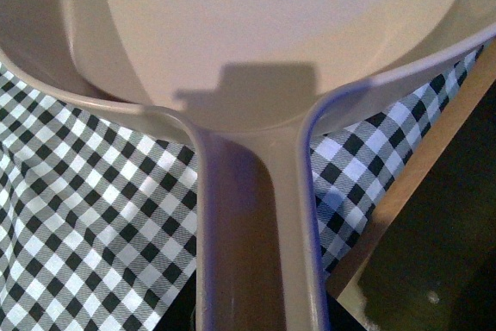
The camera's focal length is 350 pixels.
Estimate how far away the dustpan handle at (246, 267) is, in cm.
7.8
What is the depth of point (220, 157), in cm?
10.3
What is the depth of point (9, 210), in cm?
26.4
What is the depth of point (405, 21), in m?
0.159
